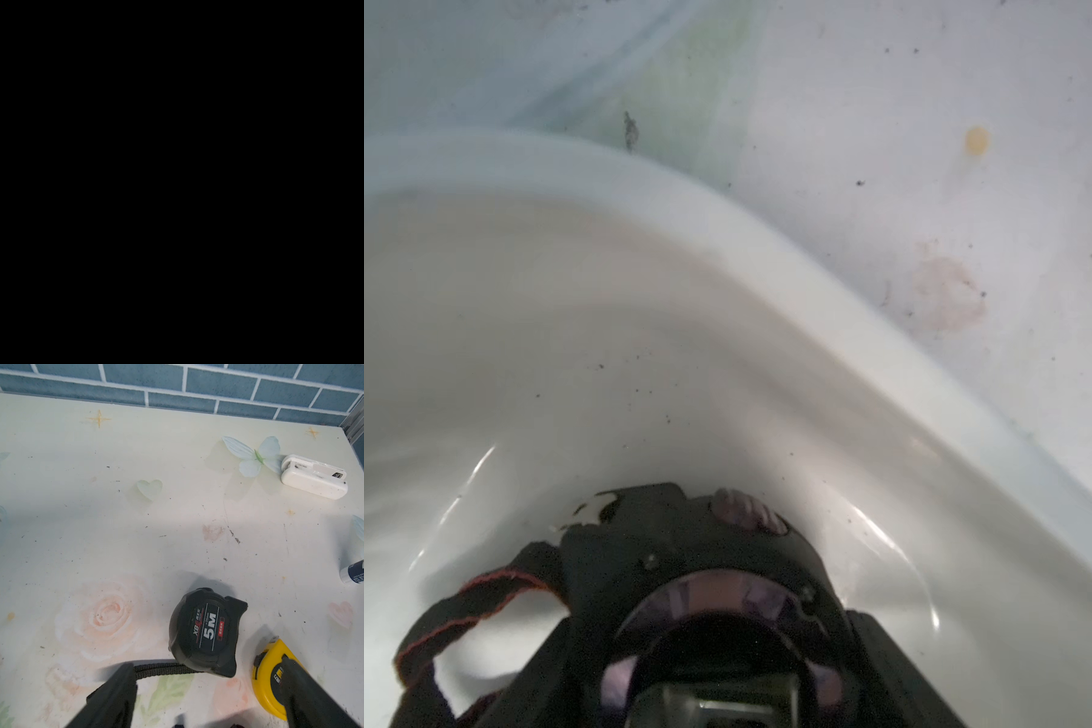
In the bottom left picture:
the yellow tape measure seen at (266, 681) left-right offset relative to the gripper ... Right 59 millimetres
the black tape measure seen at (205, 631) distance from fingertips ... 95 millimetres
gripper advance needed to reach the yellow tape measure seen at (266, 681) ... 62 millimetres
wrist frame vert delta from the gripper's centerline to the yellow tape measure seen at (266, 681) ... Down 103 millimetres
